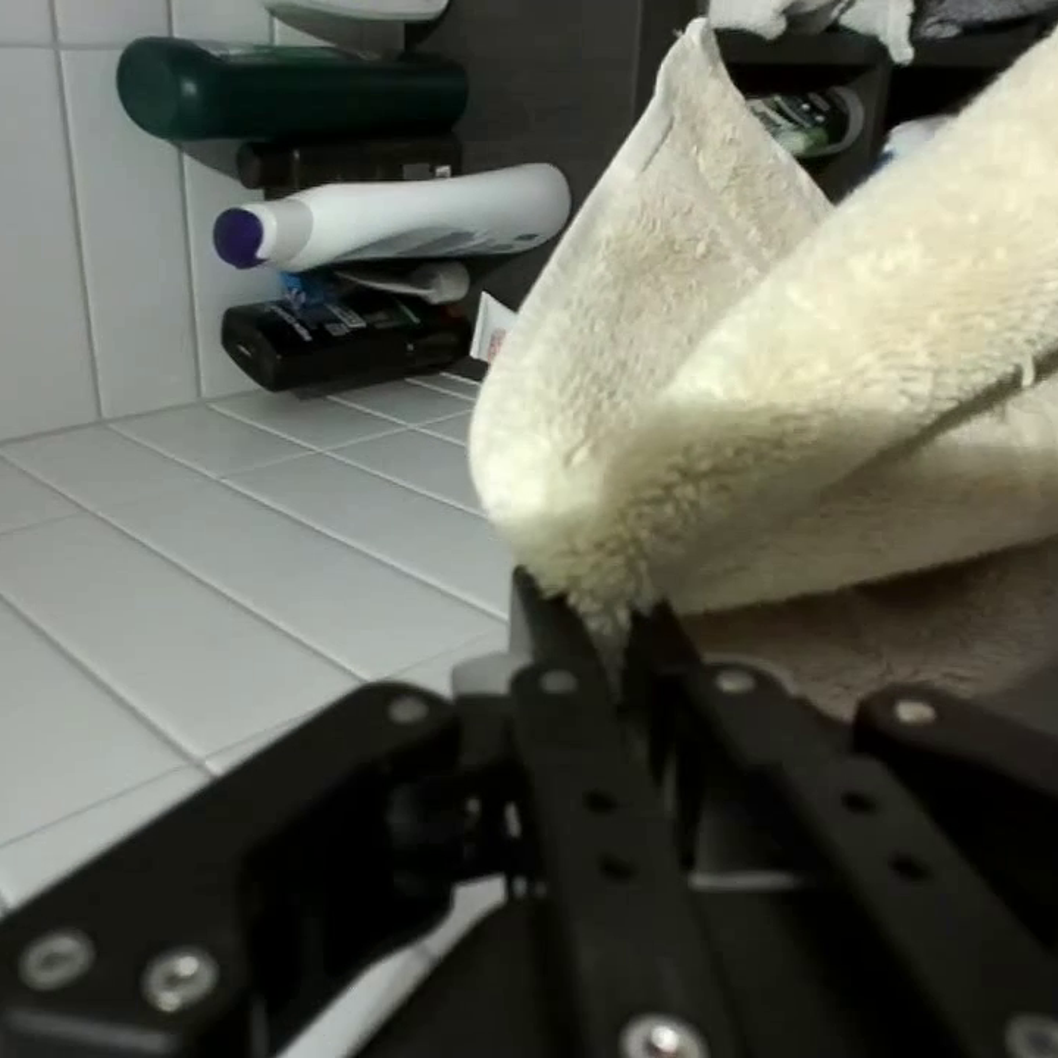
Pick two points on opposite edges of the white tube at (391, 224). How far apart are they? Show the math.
True span ≈ 4.3 cm
Edge pixels: (388, 182), (395, 257)
Span in the image = √((395 − 388)² + (257 − 182)²) = 75 px
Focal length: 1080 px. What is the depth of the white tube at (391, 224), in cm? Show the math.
Depth = focal length × true span / span in the image = 1080 × 4.3 / 75 = 61.9 cm
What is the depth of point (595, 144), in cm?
65.7
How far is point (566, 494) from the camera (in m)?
0.14
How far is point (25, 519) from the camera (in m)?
0.54
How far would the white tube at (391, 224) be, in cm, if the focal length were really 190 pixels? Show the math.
Depth = focal length × true span / span in the image = 190 × 4.3 / 75 = 10.9 cm
